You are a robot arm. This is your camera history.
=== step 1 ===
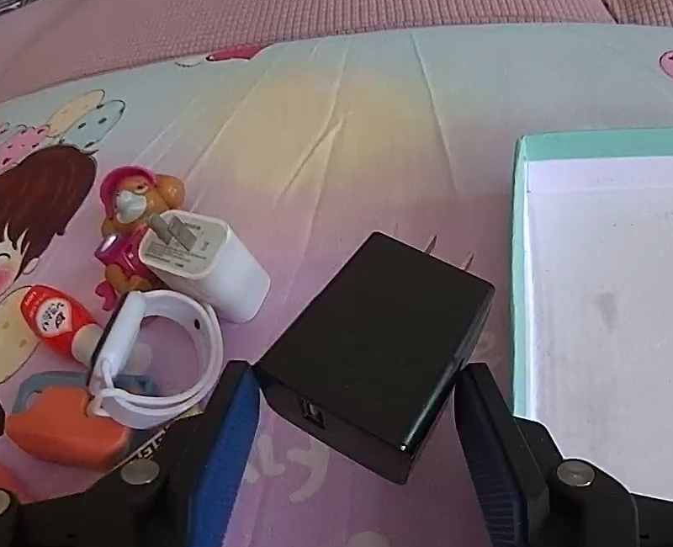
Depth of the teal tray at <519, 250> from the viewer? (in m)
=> 0.168 m
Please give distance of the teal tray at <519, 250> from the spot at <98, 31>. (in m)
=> 0.580 m
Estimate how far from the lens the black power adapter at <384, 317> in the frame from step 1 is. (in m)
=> 0.120 m
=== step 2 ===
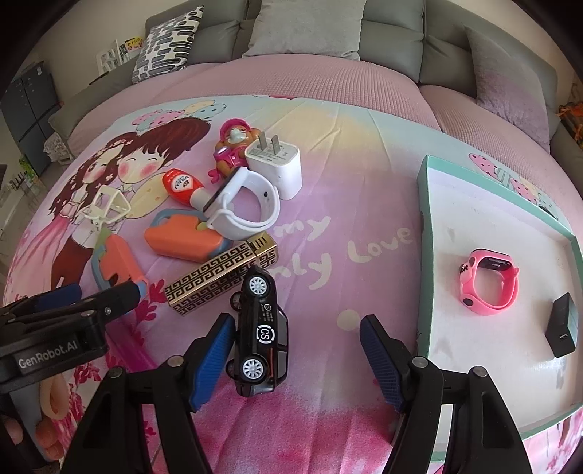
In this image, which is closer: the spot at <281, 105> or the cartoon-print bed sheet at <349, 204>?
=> the cartoon-print bed sheet at <349, 204>
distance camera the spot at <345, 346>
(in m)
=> 0.125 m
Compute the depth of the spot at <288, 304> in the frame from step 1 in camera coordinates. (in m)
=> 0.217 m
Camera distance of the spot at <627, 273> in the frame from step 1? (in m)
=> 0.176 m
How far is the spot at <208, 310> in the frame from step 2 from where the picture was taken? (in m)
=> 0.138 m
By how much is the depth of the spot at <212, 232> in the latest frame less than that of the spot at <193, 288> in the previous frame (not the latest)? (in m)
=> 0.052 m
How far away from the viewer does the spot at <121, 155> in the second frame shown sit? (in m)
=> 0.236 m
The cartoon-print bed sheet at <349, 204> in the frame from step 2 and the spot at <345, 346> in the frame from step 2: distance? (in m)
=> 0.112 m
